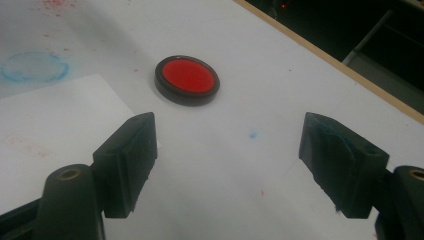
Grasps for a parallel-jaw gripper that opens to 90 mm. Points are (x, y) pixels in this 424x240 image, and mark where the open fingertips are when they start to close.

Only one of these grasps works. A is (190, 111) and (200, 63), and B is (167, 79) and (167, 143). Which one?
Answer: A

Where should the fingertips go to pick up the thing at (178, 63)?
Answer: [[145, 70], [226, 93]]

